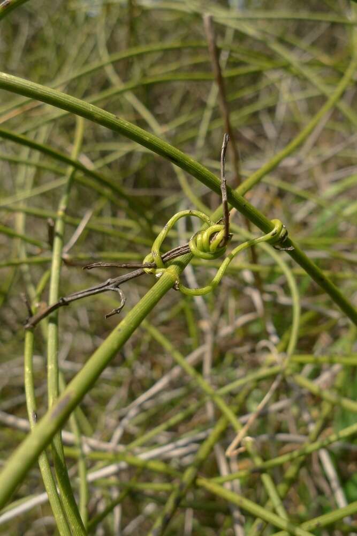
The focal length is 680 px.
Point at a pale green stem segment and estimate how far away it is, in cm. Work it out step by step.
Pixel: (207, 247)
Endpoints: (143, 261), (286, 232)
Apparent size = √((286 - 143)² + (261 - 232)²) = 146 px
True size ≈ 3.2 cm
Depth = focal length × true size / apparent size = 680 × 3.2 / 146 = 14.9 cm
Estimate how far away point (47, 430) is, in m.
0.112
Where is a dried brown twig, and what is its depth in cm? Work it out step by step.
Pixel: (129, 266)
Endpoints: (26, 328), (225, 196)
Apparent size = √((225 - 26)² + (328 - 196)²) = 239 px
True size ≈ 5.2 cm
Depth = focal length × true size / apparent size = 680 × 5.2 / 239 = 14.8 cm
